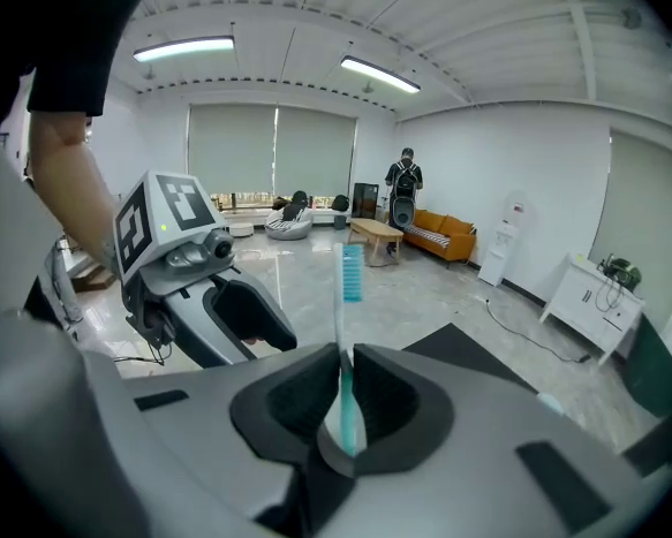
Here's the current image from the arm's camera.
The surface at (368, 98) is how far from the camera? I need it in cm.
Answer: ~260.4 centimeters.
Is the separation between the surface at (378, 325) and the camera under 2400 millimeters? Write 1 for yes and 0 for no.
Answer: 1
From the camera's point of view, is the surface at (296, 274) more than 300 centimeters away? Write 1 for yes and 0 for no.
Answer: 0
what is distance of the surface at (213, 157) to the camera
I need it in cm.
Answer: ~268.8 centimeters.
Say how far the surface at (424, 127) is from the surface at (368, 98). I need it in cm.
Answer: ~131.0 centimeters.
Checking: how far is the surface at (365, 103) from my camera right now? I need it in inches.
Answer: ~109.4 inches.
